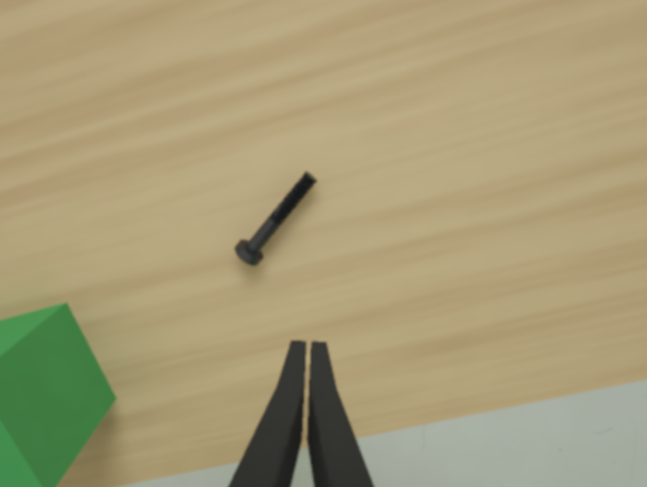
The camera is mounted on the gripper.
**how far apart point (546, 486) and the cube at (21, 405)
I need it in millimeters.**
~189 millimeters

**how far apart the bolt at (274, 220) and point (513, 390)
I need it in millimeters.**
~108 millimeters

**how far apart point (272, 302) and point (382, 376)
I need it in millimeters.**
~49 millimeters

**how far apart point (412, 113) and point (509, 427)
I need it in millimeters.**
~122 millimeters

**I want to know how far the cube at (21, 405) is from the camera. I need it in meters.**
~0.121 meters

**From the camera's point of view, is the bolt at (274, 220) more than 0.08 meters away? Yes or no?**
Yes

